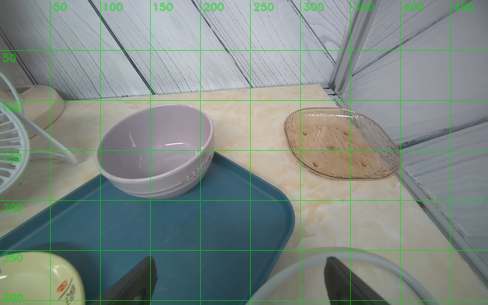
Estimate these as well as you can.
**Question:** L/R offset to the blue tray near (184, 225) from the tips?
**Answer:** Left 5.9 cm.

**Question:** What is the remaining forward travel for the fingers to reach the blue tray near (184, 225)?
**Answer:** 6.5 cm.

